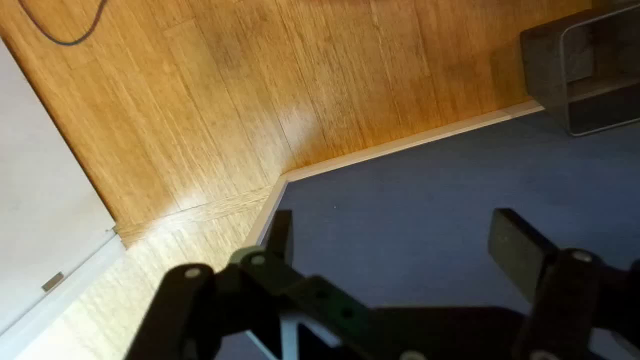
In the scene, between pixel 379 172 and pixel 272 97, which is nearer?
pixel 379 172

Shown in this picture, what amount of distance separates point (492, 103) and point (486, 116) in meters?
0.05

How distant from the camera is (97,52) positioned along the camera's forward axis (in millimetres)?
1285

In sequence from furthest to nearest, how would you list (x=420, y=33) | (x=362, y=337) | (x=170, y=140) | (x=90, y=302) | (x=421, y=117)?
(x=90, y=302), (x=170, y=140), (x=421, y=117), (x=420, y=33), (x=362, y=337)

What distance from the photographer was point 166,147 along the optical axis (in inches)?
55.79

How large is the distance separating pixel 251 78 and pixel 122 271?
112.4 centimetres

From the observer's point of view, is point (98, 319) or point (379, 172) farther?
point (98, 319)

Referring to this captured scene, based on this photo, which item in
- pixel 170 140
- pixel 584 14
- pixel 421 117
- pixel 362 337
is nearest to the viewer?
pixel 362 337

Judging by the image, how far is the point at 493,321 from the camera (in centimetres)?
9.1

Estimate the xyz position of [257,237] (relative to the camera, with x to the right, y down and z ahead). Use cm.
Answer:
(-17.9, 15.1, 100.5)

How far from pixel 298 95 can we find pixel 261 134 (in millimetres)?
205

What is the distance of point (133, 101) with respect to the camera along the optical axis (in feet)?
4.43

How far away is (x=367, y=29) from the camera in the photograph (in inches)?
45.17

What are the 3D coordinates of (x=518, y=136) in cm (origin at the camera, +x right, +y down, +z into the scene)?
(52.6, -12.4, 98.9)

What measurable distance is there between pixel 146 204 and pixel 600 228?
151.4cm

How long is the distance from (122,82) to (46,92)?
1.038 ft

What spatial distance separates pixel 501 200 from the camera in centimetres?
76.2

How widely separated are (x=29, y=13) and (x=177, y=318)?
5.348ft

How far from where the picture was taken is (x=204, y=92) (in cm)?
130.5

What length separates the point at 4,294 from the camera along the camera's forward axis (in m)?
1.11

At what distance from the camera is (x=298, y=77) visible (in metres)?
1.24

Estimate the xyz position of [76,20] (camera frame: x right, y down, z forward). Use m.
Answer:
(-0.836, -0.550, 1.247)

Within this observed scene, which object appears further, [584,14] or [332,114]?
[332,114]
